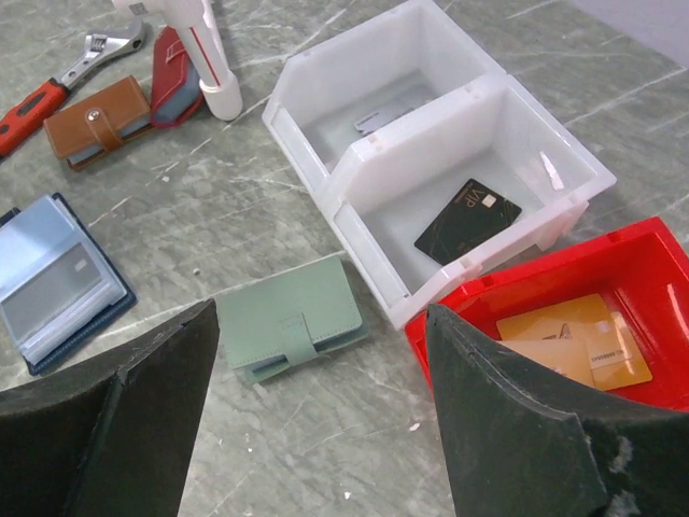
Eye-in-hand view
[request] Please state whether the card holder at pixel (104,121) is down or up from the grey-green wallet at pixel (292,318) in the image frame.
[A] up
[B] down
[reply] A
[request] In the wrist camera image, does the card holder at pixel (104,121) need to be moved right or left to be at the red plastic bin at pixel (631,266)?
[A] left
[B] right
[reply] B
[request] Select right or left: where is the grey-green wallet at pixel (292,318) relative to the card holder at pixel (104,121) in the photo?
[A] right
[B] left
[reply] A
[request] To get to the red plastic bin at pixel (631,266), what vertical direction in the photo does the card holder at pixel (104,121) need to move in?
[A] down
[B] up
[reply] A
